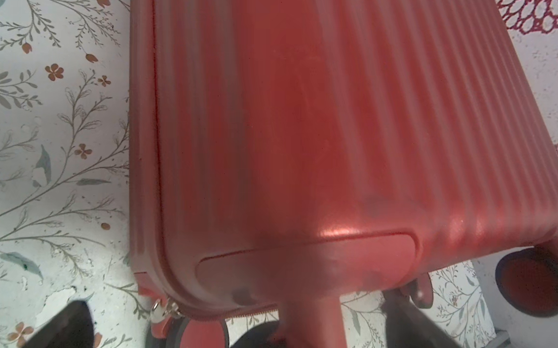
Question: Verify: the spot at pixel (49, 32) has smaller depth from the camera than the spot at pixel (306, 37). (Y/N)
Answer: N

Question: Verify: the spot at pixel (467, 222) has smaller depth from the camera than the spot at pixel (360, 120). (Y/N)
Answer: N

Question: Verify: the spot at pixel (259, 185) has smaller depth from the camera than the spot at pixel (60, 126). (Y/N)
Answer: Y

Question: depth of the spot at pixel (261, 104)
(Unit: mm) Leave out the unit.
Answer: 126

